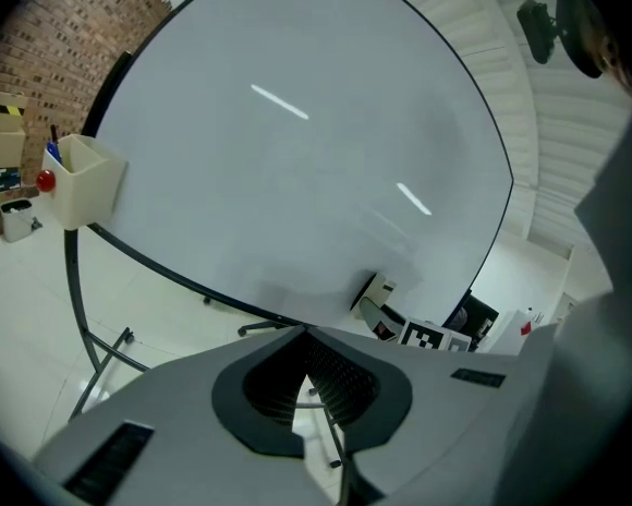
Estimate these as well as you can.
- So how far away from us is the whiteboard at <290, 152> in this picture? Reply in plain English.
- Somewhere near 21.5 cm.
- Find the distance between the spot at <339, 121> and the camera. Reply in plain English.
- Its depth is about 21.3 cm.
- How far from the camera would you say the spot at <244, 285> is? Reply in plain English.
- 28.1 cm, roughly.
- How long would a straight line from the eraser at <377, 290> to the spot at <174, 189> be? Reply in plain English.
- approx 40.7 cm
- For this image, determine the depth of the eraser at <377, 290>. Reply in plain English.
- Approximately 33.1 cm.
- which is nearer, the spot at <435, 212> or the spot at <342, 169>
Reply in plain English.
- The spot at <342, 169>.
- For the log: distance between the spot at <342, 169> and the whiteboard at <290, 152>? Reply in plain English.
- The distance is about 8.8 cm.
